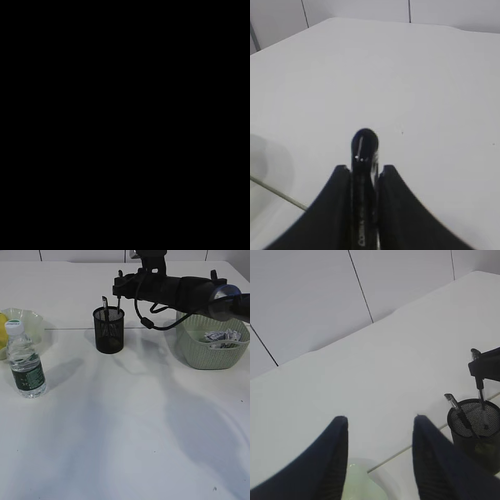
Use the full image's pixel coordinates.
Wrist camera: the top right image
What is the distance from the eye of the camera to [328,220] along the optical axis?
8.0 centimetres

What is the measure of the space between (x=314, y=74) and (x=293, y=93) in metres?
0.080

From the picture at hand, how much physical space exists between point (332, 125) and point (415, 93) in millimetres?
158

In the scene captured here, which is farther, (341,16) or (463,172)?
(341,16)

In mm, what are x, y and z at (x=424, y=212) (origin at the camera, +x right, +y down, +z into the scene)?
(13, 24, 85)

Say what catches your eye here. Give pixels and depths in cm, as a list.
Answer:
- pen [363, 185]: 10.0 cm

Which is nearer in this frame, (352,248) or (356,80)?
(352,248)

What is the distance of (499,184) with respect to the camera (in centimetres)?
34.9

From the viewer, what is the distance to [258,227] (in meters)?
0.338

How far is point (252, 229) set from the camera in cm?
33.9

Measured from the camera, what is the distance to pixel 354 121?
0.486 meters

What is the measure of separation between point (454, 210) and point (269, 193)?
0.220 meters

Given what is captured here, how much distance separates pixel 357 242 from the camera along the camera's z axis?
0.102 meters

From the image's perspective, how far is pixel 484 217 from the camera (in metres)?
0.317

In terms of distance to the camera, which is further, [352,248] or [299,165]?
[299,165]

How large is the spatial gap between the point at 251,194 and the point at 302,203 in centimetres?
7.3

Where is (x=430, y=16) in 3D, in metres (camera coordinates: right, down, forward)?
(0.146, -0.287, 0.799)

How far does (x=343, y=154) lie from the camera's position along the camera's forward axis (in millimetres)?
425
